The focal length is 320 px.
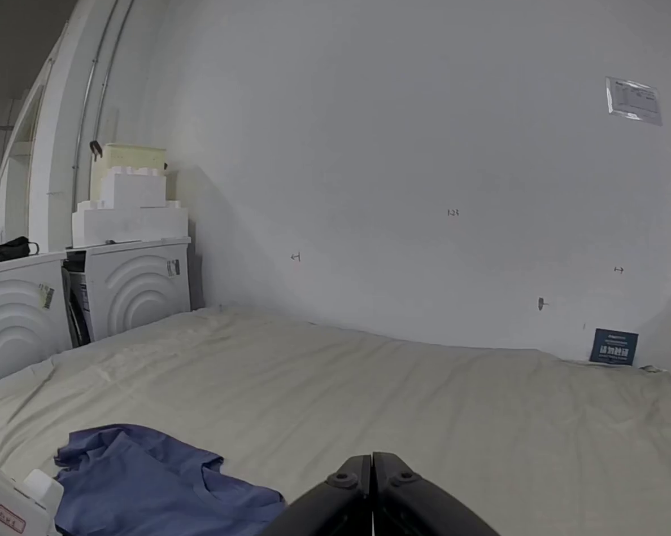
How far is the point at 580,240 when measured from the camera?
0.857m

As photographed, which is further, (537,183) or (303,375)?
(537,183)

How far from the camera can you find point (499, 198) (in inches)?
38.62

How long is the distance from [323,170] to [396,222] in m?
0.377

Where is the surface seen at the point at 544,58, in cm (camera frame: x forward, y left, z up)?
(84.7, -70.4, 80.1)

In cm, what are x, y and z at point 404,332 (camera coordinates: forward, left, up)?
(116.6, -25.9, -23.9)

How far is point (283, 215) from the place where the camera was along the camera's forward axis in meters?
1.391

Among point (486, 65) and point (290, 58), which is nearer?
point (486, 65)

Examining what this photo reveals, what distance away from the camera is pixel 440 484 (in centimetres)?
38.2

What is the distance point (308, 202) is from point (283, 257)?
26.4cm

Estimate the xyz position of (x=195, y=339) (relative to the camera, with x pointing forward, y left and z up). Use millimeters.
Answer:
(1016, 483, -228)

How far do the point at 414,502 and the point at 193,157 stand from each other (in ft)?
6.303

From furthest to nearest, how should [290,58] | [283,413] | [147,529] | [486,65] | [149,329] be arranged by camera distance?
[290,58] → [149,329] → [486,65] → [283,413] → [147,529]

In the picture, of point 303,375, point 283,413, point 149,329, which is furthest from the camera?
point 149,329

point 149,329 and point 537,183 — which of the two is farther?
point 149,329

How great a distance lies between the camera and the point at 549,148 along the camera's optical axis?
88.5 centimetres

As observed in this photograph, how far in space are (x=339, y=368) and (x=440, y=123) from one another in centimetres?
90.3

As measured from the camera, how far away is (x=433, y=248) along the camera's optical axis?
3.606 ft

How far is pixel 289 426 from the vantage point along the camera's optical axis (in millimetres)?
544

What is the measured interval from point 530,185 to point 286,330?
0.999m

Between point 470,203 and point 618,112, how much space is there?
0.672 meters

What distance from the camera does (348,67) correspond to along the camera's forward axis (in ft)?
3.923

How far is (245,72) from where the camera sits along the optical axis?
57.12 inches
